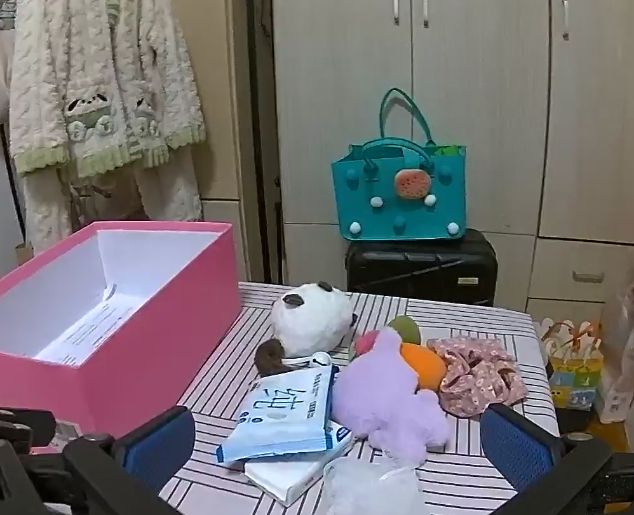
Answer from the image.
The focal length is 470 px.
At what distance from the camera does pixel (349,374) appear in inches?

Roughly 14.5 inches.

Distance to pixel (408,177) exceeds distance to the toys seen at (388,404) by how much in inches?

Roughly 25.9 inches.

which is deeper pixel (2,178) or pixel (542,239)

Pixel (2,178).

